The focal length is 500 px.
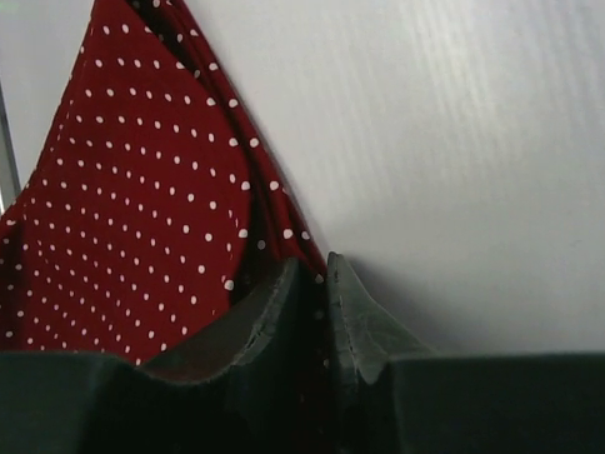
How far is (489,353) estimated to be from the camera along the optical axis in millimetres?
114

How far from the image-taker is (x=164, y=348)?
0.632 feet

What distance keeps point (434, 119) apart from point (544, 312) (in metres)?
0.049

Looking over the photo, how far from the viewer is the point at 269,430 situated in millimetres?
88

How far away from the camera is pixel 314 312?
140mm

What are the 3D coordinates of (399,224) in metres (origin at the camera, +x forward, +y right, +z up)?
(0.124, 0.025, 0.001)

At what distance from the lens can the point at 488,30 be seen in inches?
4.01

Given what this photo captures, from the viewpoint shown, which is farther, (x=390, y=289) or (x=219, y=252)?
(x=219, y=252)

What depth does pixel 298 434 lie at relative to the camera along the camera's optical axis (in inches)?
5.51

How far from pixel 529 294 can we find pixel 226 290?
0.095m

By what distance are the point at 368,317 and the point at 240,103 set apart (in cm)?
8.6

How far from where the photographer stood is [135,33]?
0.545 feet

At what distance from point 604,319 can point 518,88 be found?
50mm

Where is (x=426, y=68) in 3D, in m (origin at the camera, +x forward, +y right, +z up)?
(0.113, 0.029, 0.037)

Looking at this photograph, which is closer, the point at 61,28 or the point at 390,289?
the point at 390,289

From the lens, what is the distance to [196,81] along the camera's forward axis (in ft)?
0.516

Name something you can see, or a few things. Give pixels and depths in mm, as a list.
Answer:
- red skirt (129, 200): 189 mm

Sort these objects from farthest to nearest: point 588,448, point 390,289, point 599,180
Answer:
1. point 390,289
2. point 599,180
3. point 588,448
